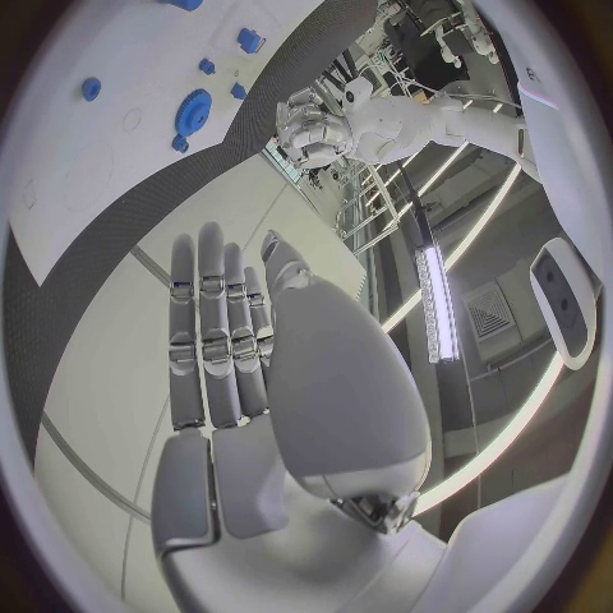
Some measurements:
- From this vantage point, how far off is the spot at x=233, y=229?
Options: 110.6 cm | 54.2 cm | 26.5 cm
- 110.6 cm
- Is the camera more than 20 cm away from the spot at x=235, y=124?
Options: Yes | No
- Yes
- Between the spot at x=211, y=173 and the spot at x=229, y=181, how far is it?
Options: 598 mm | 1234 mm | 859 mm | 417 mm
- 859 mm
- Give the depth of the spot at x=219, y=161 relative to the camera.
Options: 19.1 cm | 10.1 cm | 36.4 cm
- 36.4 cm
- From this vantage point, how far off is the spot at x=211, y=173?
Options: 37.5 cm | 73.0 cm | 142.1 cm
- 37.5 cm
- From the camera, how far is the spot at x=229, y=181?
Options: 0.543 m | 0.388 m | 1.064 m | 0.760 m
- 1.064 m
